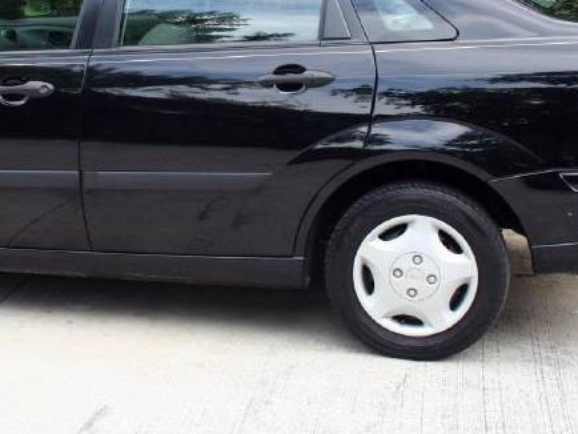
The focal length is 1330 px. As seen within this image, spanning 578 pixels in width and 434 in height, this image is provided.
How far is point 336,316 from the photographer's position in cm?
549

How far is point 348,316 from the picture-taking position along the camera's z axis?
16.3ft

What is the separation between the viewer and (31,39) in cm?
510

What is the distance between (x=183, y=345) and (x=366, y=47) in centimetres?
133

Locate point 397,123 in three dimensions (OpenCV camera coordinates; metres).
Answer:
(0.39, -0.34, 4.78)

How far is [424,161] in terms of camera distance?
15.9 ft

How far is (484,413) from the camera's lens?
455cm

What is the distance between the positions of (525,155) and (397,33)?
24.8 inches

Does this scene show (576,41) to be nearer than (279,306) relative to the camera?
Yes

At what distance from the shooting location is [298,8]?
493 cm

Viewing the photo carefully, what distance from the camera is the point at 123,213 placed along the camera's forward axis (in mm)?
5008

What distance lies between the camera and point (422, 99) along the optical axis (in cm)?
477

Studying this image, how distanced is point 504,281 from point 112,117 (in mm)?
1545

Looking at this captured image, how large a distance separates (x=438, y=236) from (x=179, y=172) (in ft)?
3.20

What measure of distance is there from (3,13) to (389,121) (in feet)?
5.25

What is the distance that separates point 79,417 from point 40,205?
0.99 metres

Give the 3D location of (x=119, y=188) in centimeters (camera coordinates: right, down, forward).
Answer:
(-64, -11, 498)

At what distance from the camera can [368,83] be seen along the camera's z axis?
4795mm

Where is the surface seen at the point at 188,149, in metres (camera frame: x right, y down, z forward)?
(-0.37, -0.25, 4.91)
